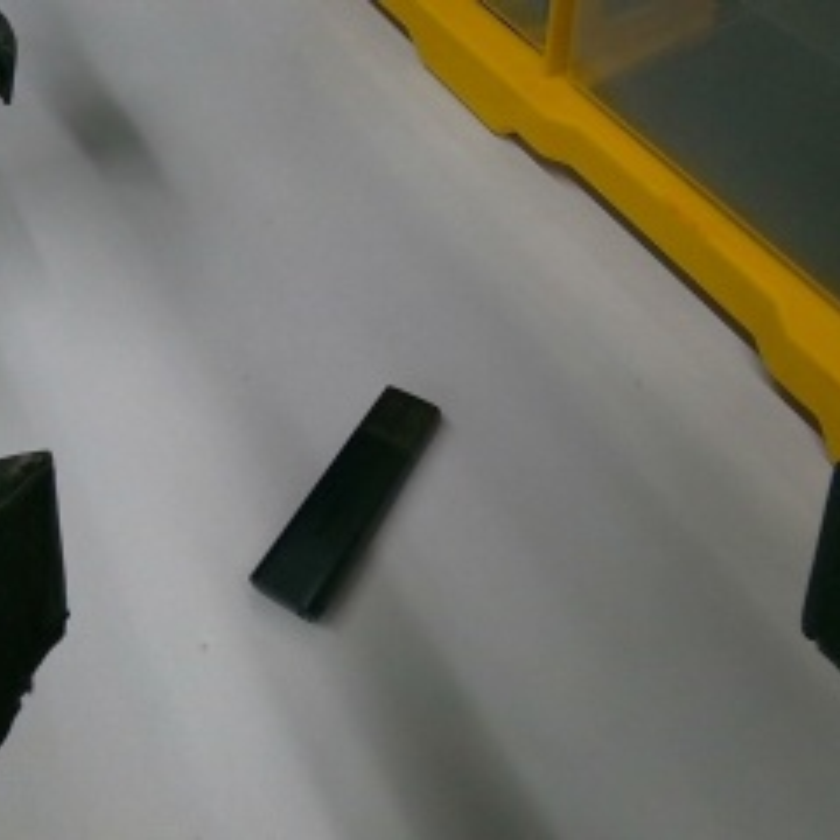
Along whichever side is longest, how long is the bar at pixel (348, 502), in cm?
Estimated 6.2 centimetres.
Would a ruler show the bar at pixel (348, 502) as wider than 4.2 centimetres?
No.
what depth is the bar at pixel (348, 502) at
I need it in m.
Roughly 0.180 metres from the viewpoint.
